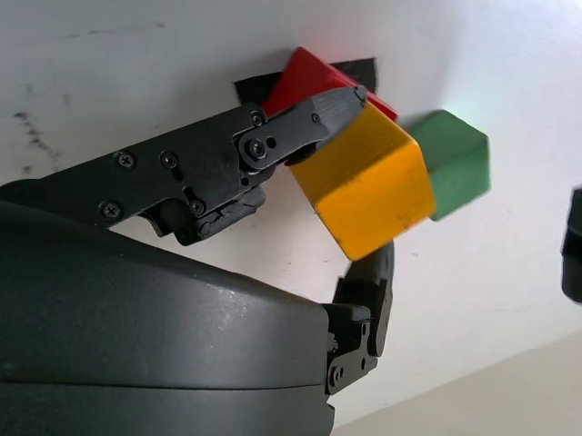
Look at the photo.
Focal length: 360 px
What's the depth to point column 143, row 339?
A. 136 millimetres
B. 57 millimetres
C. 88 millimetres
B

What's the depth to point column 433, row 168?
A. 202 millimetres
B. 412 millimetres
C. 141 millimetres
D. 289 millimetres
A

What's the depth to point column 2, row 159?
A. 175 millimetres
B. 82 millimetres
A

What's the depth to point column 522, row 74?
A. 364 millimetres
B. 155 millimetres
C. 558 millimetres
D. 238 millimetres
D

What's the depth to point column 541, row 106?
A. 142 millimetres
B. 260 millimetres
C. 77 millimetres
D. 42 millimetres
B

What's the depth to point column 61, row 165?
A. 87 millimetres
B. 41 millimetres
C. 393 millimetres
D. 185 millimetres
D

